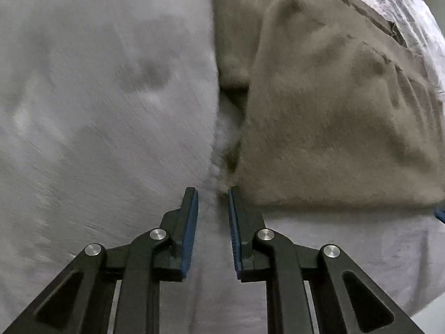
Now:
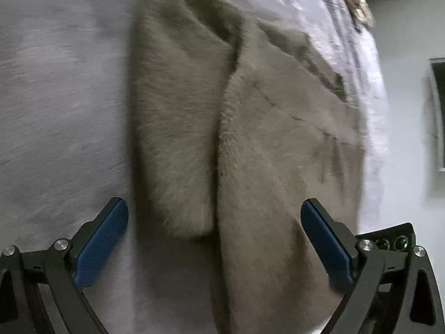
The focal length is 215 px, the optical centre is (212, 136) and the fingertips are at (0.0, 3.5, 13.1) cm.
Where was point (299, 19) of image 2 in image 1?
out of view
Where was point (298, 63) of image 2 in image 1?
[342, 2]
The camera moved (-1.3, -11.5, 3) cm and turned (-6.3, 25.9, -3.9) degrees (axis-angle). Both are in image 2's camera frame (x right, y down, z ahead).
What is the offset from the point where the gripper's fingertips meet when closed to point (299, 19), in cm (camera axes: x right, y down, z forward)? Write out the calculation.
Match in image 1: out of view, so can't triangulate
Estimated depth ≈ 24.2 cm
Right of the camera ≈ 11.6 cm
Down from the camera ≈ -15.8 cm
From the fingertips = (right, down, depth) − fingertips = (11.6, -15.8, 24.2) − (0.0, 3.5, 13.1) = (11.6, -19.3, 11.1) cm
Between the fingers? no
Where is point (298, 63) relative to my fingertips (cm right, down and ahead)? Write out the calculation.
Match in image 1: (342, 2)
Lens distortion: too large to triangulate
Estimated depth ≈ 23.5 cm
Right of the camera ≈ 10.4 cm
Down from the camera ≈ -8.9 cm
From the fingertips = (right, down, depth) − fingertips = (10.4, -8.9, 23.5) − (0.0, 3.5, 13.1) = (10.4, -12.4, 10.4) cm
Between the fingers? no
